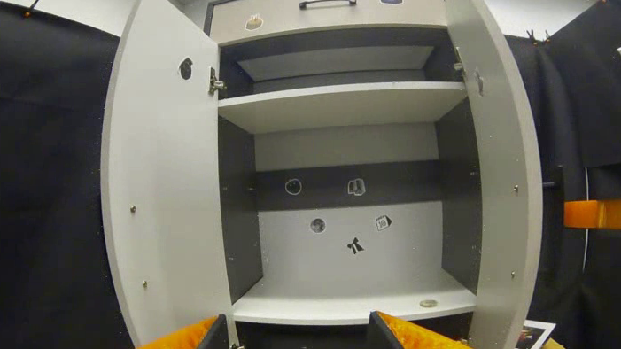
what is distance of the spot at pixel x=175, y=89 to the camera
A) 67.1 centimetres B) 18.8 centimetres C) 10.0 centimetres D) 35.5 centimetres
D)
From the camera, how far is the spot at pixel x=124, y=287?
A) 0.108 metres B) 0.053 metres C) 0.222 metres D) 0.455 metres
C)
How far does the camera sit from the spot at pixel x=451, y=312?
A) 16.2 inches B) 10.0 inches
A)
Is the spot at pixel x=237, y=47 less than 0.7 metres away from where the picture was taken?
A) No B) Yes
B)
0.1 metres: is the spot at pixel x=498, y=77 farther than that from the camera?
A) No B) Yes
B)
